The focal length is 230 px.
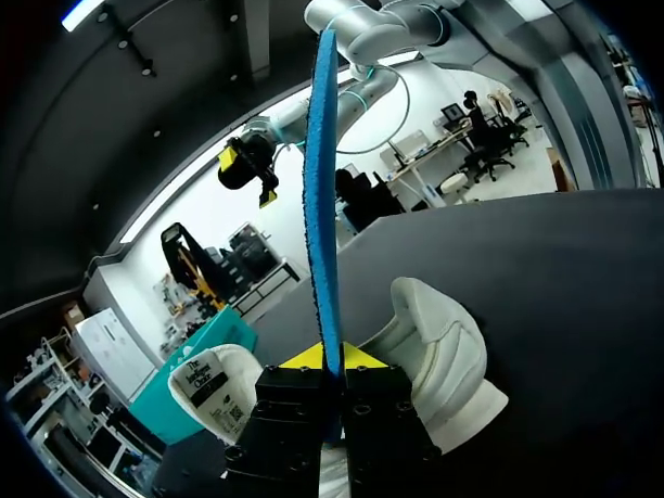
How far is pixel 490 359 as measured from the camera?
5.86 inches

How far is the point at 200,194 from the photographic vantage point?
2839mm

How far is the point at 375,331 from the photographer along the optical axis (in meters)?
0.316

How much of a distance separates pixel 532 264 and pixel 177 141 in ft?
11.709

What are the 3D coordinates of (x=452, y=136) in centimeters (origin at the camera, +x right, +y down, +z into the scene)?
(194.5, -184.5, 301.8)

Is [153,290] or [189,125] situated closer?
[189,125]

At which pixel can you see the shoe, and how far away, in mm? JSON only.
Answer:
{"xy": [445, 359], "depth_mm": 103}

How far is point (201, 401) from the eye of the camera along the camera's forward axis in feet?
0.334

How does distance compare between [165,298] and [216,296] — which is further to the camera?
[165,298]

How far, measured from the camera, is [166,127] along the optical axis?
228.0 centimetres

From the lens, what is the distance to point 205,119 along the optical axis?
245.1 cm

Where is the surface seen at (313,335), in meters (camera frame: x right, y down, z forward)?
(-0.038, 0.173, 0.435)

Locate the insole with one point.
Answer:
(322, 196)

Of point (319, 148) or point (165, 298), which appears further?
point (165, 298)

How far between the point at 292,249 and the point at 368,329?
2808mm

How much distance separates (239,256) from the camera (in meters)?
2.631

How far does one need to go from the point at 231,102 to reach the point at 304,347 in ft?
11.007

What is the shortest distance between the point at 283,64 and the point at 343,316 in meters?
3.699

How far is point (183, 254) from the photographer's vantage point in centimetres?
213.1
